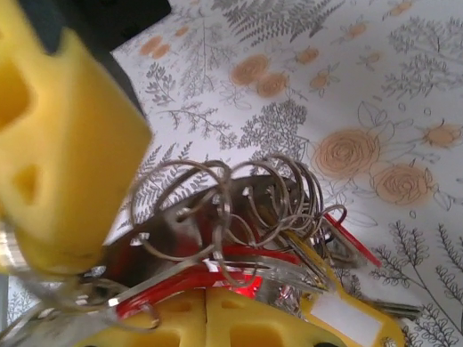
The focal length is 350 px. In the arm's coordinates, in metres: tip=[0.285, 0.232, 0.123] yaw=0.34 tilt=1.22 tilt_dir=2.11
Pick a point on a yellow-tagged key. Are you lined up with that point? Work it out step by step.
Yellow-tagged key: at (350, 319)
Going straight down, the gripper lands at: (205, 304)
Error right in the image ≈ 0.023 m
Error up in the image ≈ 0.021 m (measured parallel to the ground, though from here the point appears below the landing spot)
Image right, in the arm's axes = (cos(yaw), sin(yaw)) = (cos(0.34), sin(0.34)) = (0.943, 0.333)
Image up, in the arm's axes = (-sin(yaw), cos(yaw)) = (-0.333, 0.943)
Move = error right × image right + error up × image up = 0.023 × (0.943, 0.333) + 0.021 × (-0.333, 0.943) = (0.015, 0.027) m
Target = tip + move = (0.285, 0.232) + (0.015, 0.027) = (0.300, 0.259) m
Length of the move = √(0.015² + 0.027²) = 0.031 m
Lined up (within 0.02 m)? 0.031 ≥ 0.02, so no
